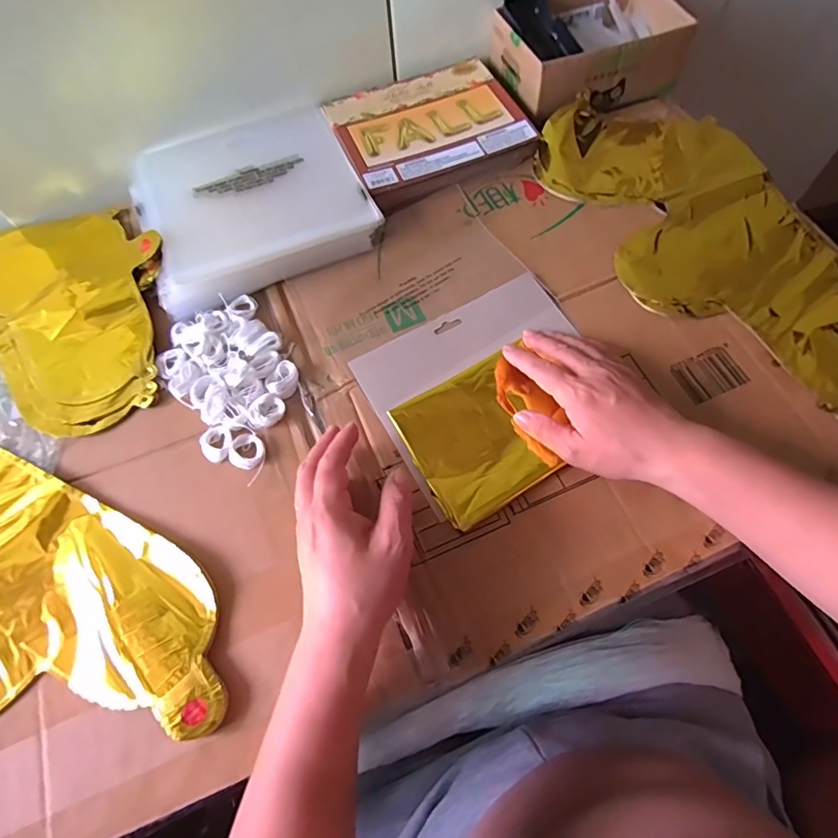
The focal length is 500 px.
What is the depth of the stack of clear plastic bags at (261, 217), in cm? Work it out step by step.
Opposite edges: (158, 299), (381, 214)
Physical size ~ 24.6 cm
Apparent size = sqrt((381 - 158)**2 + (299 - 214)**2) = 239 px
Distance = focal length * physical size / apparent size = 500 * 24.6 / 239 = 51.5 cm
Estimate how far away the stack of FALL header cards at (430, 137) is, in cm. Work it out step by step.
Opposite edges: (350, 163), (514, 100)
Physical size ~ 19.3 cm
Apparent size = sqrt((514 - 350)**2 + (163 - 100)**2) = 176 px
Distance = focal length * physical size / apparent size = 500 * 19.3 / 176 = 54.8 cm
